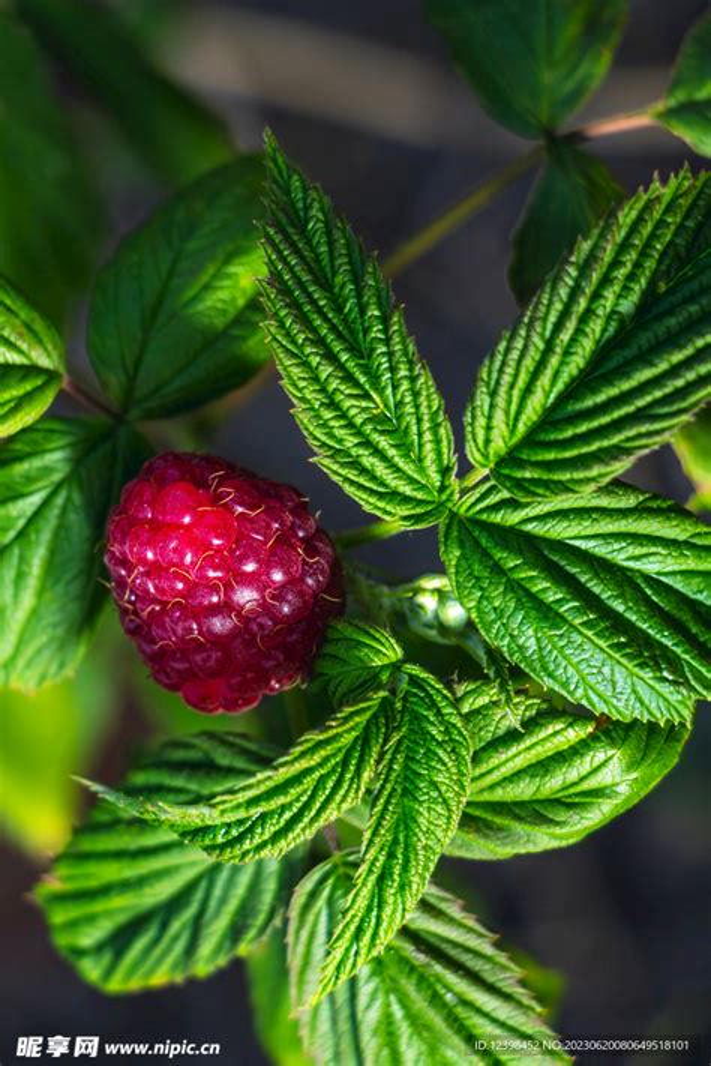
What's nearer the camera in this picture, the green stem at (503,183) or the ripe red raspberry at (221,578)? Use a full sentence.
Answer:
The nearer to the camera, of the green stem at (503,183) and the ripe red raspberry at (221,578), is the ripe red raspberry.
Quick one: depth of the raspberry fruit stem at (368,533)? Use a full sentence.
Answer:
The raspberry fruit stem at (368,533) has a depth from the camera of 14.2 cm.
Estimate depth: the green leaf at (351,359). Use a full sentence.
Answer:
The depth at the green leaf at (351,359) is 13.1 cm.
